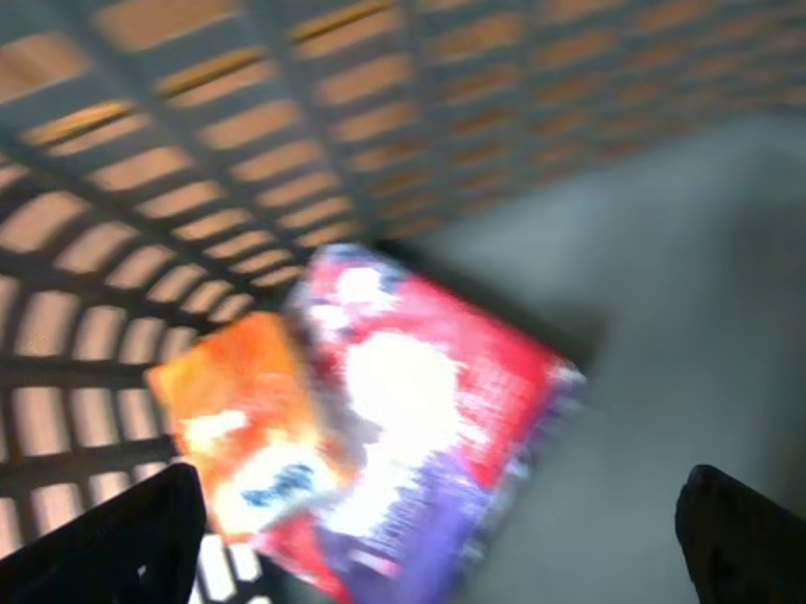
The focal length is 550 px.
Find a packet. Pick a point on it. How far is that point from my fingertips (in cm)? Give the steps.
Where the fingertips would meet: pixel (434, 496), depth ≈ 9.5 cm
Packet: pixel (263, 453), depth ≈ 20.5 cm
Forward = object depth - fingertip depth = 20.5 - 9.5 = 11.0 cm
Right of the fingertips ≈ -6.5 cm
Down from the fingertips ≈ 2.3 cm
Distance = √(forward² + right² + down²) = √(11.0² + (-6.5)² + 2.3²) = 13.0 cm
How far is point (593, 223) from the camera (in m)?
0.293
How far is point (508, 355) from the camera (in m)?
0.231
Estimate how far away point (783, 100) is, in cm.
28.7
